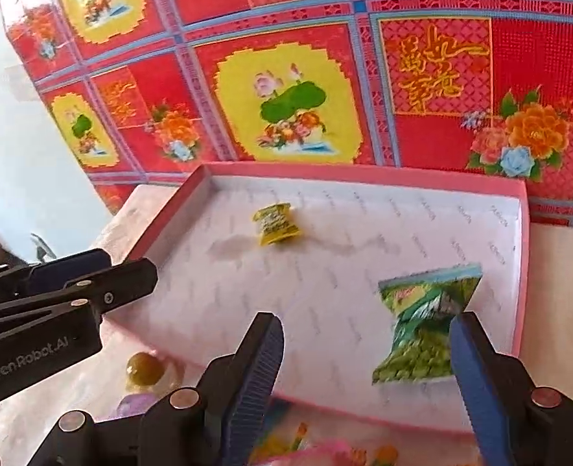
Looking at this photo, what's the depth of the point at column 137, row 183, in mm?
About 460 mm.

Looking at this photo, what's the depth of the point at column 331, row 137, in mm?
About 286 mm.

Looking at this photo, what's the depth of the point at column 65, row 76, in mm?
About 370 mm.

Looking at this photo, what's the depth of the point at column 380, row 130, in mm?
About 260 mm.

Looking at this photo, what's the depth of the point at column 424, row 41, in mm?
About 200 mm.

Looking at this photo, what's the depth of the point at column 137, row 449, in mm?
About 65 mm.

